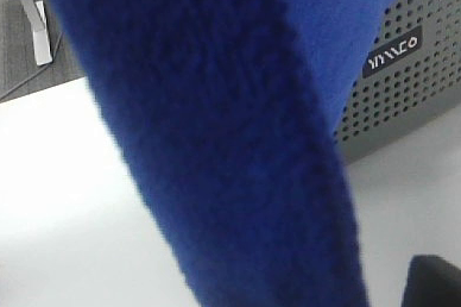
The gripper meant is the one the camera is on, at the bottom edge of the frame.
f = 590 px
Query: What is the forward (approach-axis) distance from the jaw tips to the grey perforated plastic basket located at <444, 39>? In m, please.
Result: ~0.361 m
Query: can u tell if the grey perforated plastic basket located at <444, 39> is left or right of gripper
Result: right
